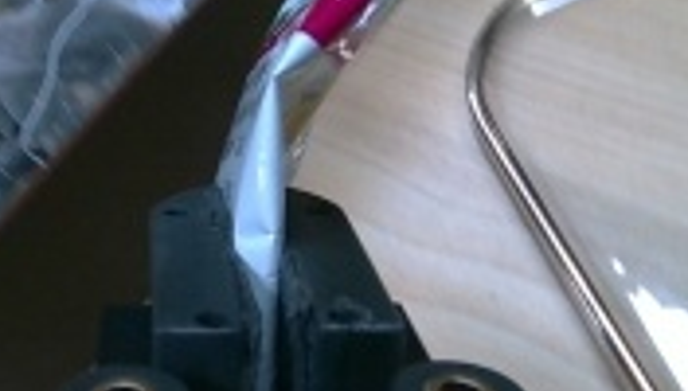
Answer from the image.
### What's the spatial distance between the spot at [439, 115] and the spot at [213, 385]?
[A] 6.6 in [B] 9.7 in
[A] 6.6 in

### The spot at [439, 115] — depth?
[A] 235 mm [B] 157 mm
[A] 235 mm

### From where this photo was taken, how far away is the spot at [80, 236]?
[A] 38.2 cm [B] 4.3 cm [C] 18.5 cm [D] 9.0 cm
[C] 18.5 cm

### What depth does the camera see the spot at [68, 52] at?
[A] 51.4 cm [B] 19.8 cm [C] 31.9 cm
[B] 19.8 cm

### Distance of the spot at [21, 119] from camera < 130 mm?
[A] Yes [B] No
[B] No

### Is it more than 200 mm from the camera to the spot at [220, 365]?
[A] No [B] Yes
[A] No

